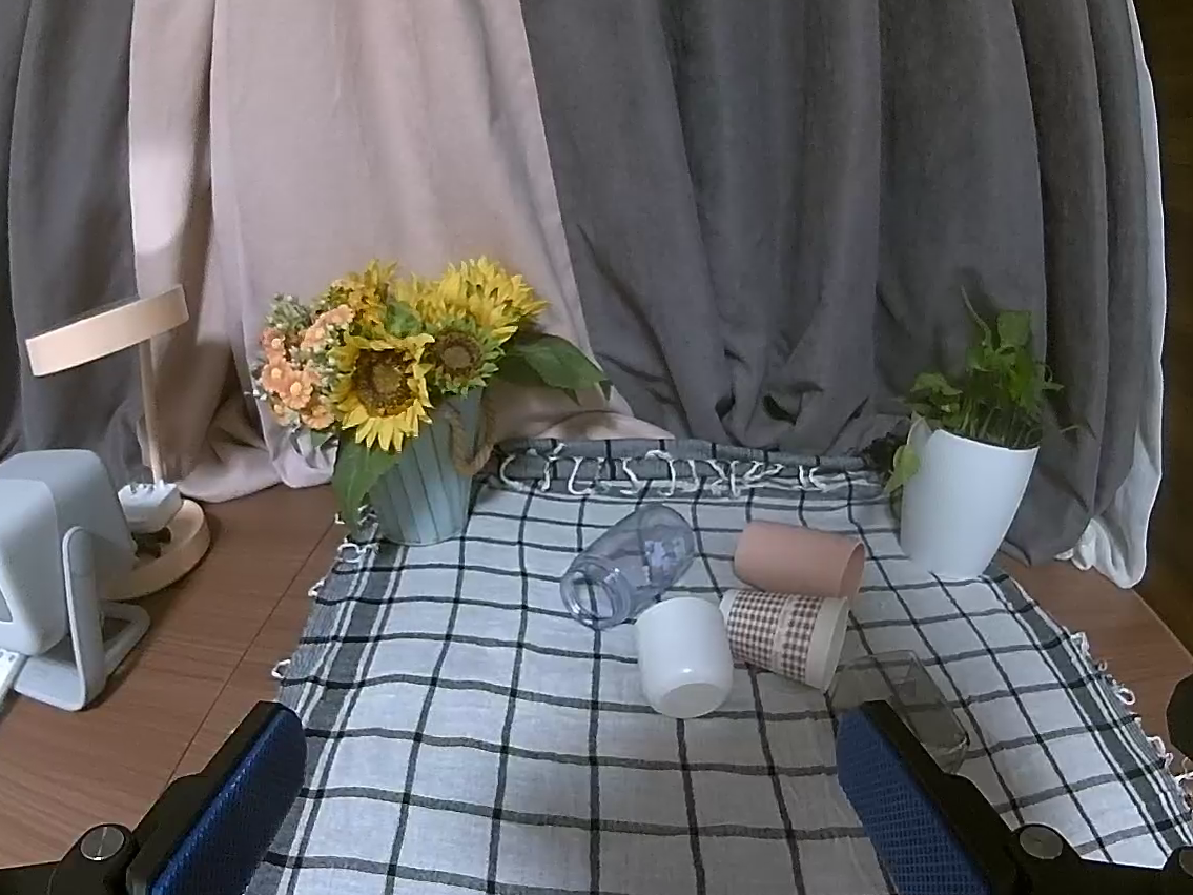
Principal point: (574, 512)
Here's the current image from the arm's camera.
- Write the position of the white projector relative to the camera as x, y, z, in inches, using the axes x right, y down, z forward.
= (-15.7, 0.8, 13.4)
- I need the 3D location of the white cup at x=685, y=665 in the camera's coordinate frame (x right, y down, z forward). What is it in inches?
= (3.0, 3.7, 16.2)
- Report x, y, z in inches for the white potted plant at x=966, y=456, relative to the camera, with axes x right, y down, z forward.
= (14.1, -2.3, 19.9)
